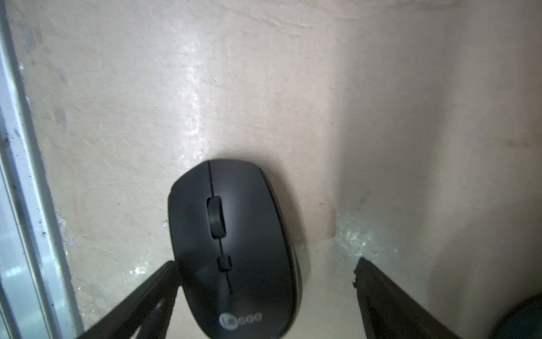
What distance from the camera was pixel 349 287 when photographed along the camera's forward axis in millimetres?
122

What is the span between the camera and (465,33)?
0.301 feet

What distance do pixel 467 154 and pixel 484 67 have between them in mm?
41

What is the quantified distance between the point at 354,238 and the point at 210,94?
0.11 m

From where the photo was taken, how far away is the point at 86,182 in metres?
0.11

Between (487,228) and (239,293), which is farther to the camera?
(487,228)

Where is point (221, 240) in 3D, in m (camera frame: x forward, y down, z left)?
(0.086, 0.031, 0.021)

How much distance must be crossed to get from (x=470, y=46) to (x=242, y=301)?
15.9 cm

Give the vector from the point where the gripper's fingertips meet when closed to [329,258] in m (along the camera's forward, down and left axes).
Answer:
(0.023, 0.002, -0.038)

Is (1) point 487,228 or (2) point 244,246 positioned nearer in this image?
(2) point 244,246

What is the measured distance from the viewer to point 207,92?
0.320 feet

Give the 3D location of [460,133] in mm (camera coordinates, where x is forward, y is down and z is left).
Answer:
(102, -18, -104)

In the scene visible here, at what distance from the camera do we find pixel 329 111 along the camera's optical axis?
0.10 m

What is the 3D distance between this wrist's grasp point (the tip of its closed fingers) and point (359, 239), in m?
0.06

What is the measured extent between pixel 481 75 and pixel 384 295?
11.1cm

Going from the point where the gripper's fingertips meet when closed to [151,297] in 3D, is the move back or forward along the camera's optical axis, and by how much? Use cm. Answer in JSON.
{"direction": "back", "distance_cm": 2.1}

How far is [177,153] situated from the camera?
10.4 cm

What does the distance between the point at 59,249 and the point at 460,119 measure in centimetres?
24.3

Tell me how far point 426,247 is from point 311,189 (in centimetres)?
8.0

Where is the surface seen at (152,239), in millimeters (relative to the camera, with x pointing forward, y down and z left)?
(116, 40, 70)

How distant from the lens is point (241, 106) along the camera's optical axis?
3.90 inches

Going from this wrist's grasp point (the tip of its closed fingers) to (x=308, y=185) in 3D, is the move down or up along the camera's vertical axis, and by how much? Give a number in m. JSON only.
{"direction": "up", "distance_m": 0.042}

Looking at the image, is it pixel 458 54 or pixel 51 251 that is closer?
pixel 458 54

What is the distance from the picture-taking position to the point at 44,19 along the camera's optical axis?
9.1 centimetres

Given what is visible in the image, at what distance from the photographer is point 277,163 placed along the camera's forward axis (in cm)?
10.5
